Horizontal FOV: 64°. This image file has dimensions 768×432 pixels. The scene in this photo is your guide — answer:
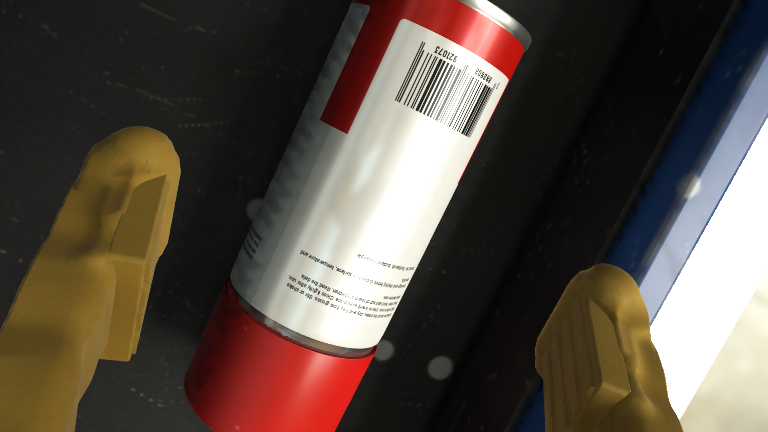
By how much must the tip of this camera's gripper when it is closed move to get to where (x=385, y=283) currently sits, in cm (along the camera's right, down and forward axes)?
(0.3, 1.5, 8.1)

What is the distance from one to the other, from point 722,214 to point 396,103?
121 millimetres

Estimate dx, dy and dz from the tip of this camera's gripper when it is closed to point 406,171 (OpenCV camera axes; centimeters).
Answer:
(1.0, -2.4, 6.8)

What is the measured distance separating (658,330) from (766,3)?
4.63 inches

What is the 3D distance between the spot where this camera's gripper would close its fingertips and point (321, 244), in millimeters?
73

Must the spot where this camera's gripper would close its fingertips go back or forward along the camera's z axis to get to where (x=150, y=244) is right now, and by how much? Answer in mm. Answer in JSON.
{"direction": "back", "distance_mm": 38}

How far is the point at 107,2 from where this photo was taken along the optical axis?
0.774ft

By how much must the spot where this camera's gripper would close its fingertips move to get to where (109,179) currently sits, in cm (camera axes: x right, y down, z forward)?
(-4.6, -1.5, -2.7)

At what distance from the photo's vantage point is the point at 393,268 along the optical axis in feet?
0.71

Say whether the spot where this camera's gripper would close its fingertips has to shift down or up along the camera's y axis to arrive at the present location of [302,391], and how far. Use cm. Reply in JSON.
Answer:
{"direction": "down", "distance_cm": 5.3}

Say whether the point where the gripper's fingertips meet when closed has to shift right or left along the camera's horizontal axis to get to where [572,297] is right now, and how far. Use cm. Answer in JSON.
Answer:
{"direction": "right", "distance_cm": 4.3}

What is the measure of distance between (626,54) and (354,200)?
149mm

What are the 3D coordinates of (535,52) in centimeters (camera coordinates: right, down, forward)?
(6.6, -7.1, 26.8)

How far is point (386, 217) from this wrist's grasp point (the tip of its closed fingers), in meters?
0.07

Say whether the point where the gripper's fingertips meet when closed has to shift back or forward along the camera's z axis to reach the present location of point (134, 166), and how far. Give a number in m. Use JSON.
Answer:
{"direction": "back", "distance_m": 0.024}

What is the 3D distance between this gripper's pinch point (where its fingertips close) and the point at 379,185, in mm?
70

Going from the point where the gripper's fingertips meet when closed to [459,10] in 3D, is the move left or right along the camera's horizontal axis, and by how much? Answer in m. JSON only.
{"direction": "right", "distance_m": 0.026}

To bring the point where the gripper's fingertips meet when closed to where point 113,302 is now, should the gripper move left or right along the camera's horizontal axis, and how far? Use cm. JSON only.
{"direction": "left", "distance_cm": 3.9}

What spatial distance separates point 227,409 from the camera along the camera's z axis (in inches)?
8.55

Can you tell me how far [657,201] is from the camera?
0.22 metres
